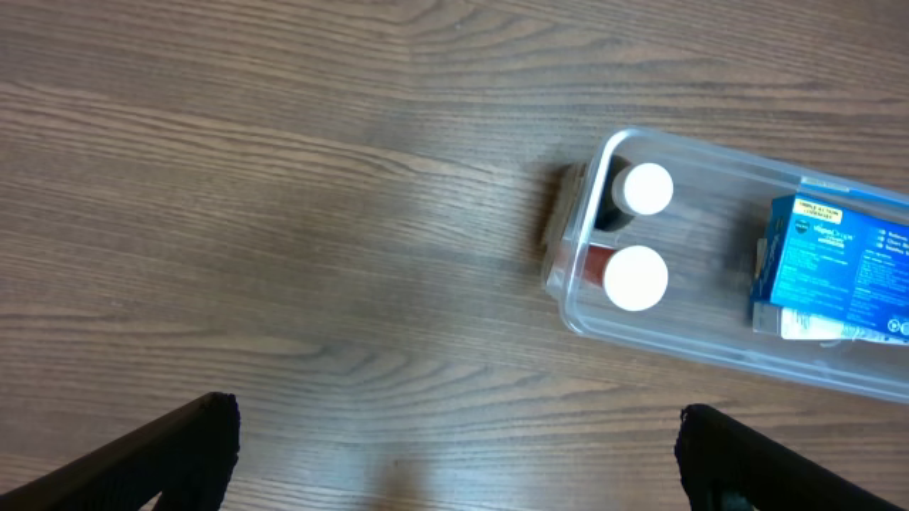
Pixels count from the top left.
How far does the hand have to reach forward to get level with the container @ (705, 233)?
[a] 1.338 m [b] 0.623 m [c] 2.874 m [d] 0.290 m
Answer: d
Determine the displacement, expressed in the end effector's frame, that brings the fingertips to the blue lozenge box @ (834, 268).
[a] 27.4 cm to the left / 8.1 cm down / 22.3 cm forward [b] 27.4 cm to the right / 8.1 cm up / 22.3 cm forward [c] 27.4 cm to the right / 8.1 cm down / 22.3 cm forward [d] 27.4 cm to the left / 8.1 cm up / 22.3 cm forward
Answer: c
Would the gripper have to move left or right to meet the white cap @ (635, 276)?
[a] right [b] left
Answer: a
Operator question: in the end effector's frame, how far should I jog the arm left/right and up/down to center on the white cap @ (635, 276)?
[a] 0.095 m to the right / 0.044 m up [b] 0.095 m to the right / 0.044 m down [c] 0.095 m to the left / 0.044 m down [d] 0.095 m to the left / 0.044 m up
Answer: b
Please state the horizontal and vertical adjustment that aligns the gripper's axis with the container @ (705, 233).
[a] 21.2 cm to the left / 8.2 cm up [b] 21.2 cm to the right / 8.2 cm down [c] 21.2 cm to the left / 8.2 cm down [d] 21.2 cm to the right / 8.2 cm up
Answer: b
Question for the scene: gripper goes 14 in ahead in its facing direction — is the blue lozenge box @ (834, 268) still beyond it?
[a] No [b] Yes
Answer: a
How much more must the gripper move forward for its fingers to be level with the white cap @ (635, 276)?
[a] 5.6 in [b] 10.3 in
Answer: a
